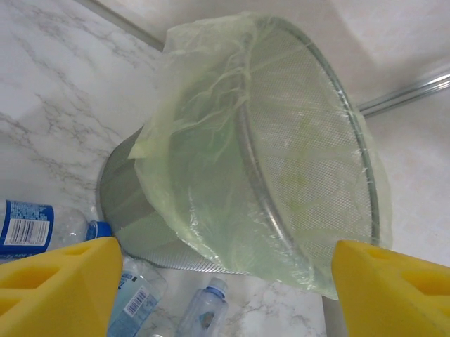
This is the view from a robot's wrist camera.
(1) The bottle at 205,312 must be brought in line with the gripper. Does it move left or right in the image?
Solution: Right.
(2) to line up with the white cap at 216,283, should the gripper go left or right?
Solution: Left.
